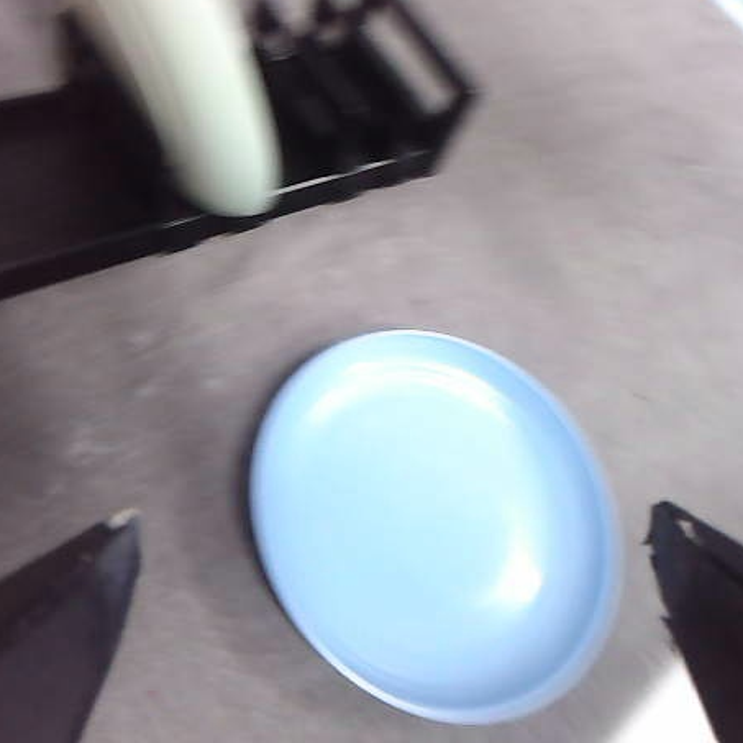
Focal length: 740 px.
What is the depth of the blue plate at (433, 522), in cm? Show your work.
True size ~ 20.3 cm
Edge pixels: (327, 349), (542, 706)
Size in the image = sqrt((542 - 327)**2 + (706 - 349)**2) = 417 px
Distance = focal length * true size / size in the image = 740 * 20.3 / 417 = 36.0 cm
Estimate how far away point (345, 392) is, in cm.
41.0
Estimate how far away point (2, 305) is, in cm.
37.7
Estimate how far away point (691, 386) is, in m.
0.533
